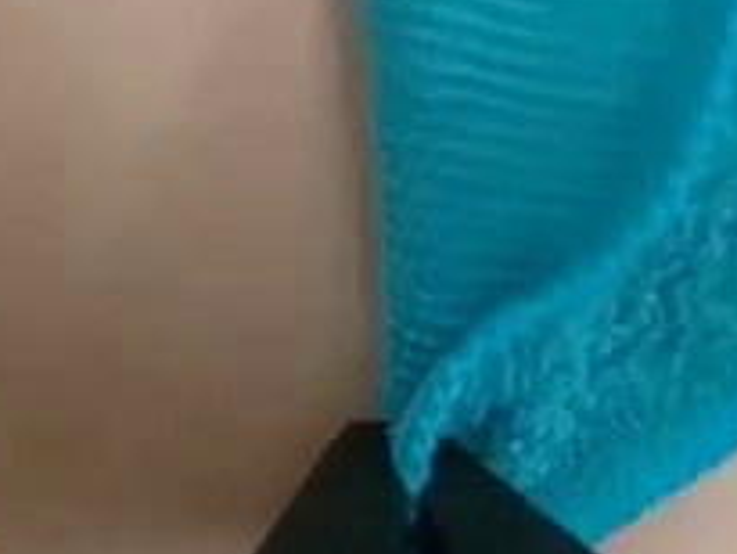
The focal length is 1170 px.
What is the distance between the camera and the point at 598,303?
0.359ft

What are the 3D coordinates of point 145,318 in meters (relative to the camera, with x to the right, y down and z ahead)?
(-0.018, 0.003, 0.091)

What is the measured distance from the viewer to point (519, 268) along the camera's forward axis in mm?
105

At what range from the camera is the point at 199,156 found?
3.53 inches

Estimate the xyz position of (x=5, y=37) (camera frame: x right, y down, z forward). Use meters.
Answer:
(-0.026, -0.017, 0.081)

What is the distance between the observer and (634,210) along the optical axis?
10.9 cm

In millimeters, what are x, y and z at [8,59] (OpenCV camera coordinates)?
(-25, -15, 81)

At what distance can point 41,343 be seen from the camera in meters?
0.09

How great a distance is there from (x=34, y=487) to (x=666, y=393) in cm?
6.1

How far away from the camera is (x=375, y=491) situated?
0.302 feet

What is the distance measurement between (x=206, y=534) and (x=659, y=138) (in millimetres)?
54

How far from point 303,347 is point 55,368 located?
0.067 ft

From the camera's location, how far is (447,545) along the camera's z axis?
0.273 feet

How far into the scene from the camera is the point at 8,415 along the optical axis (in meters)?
0.09

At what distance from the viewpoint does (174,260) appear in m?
0.09
